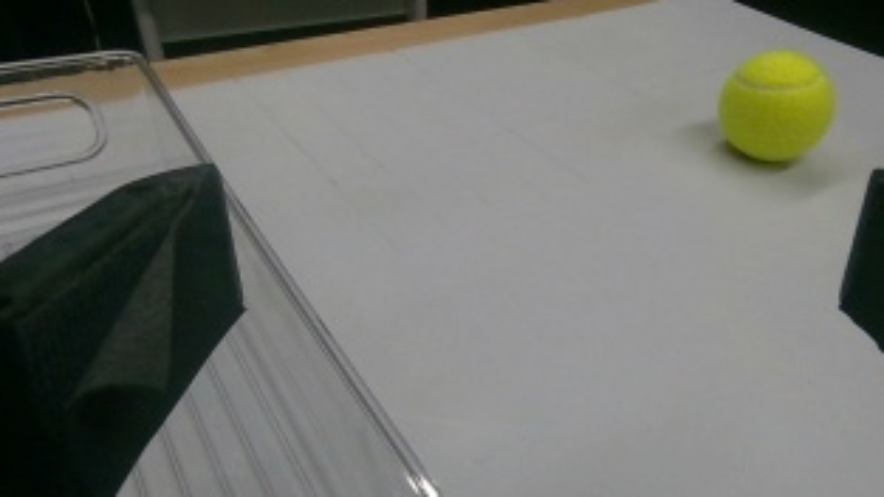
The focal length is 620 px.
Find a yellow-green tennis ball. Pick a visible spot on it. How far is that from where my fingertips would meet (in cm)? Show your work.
Where the fingertips would meet: pixel (538, 199), depth ≈ 10.8 cm
Yellow-green tennis ball: pixel (778, 91), depth ≈ 34.8 cm
Ahead = object depth - fingertip depth = 34.8 - 10.8 = 24.0 cm
Right of the fingertips ≈ 14.7 cm
Down from the fingertips ≈ -7.2 cm
Distance = √(ahead² + right² + down²) = √(24.0² + 14.7² + (-7.2)²) = 29.1 cm
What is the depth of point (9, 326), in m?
0.05
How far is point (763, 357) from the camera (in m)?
0.25
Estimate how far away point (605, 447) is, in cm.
21.1
